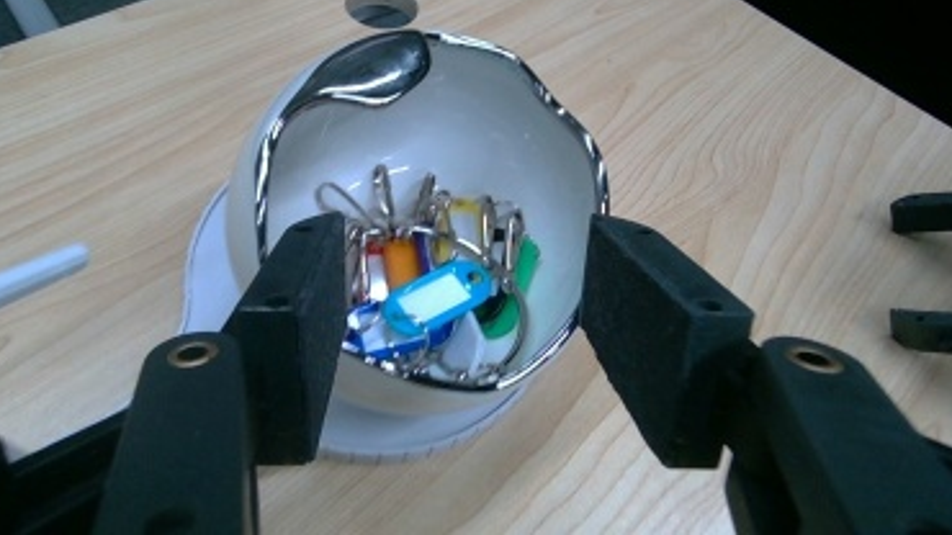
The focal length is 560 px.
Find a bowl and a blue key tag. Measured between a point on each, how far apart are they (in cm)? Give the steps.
Bowl: pixel (420, 104), depth ~ 23.6 cm
Blue key tag: pixel (446, 291), depth ~ 22.0 cm
Difference across the image ~ 7.8 cm
Depth difference = 23.6 - 22.0 = 1.6 cm
Total distance = sqrt(difference across the image**2 + depth difference**2) = sqrt(7.8**2 + 1.6**2) = 8.0 cm
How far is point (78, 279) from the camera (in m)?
0.25
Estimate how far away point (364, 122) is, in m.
0.23
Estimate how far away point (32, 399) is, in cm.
21.8
